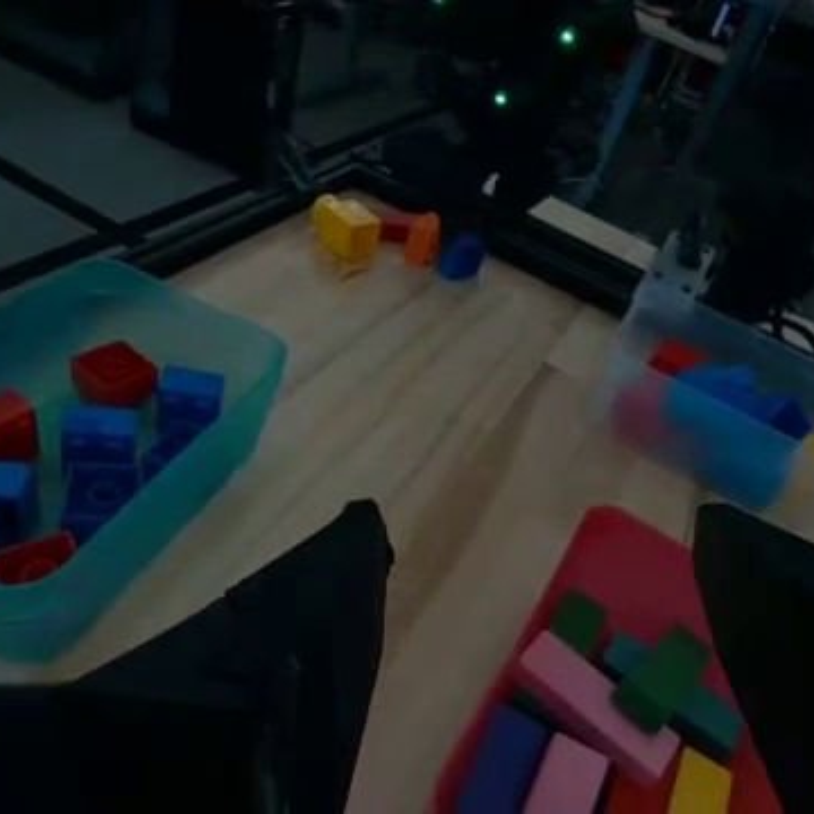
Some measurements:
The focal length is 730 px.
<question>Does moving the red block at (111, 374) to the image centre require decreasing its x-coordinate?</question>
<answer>no</answer>
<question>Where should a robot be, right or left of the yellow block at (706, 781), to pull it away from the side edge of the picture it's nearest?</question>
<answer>left</answer>
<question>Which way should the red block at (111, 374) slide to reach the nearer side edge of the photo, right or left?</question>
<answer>left</answer>
